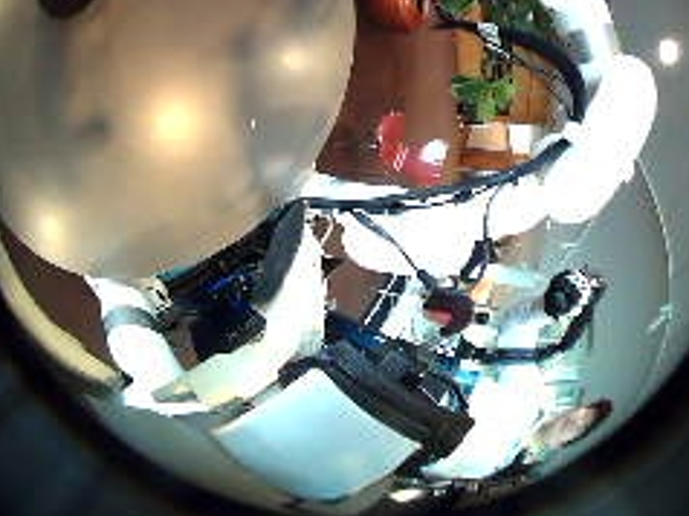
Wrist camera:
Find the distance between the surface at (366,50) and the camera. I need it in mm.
1269 millimetres
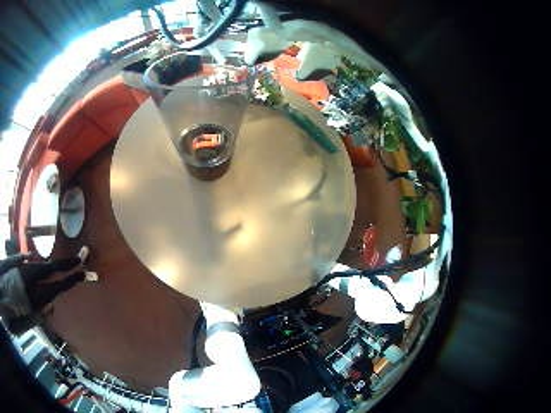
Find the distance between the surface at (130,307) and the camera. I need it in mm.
1030 millimetres
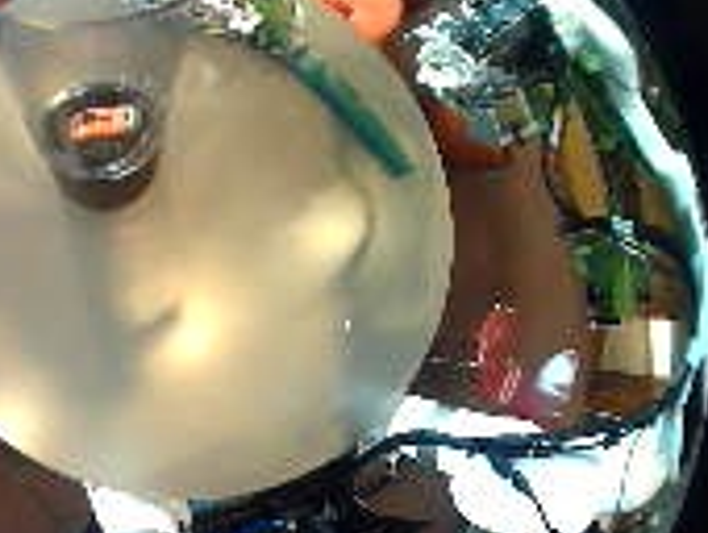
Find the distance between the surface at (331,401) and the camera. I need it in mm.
422 millimetres
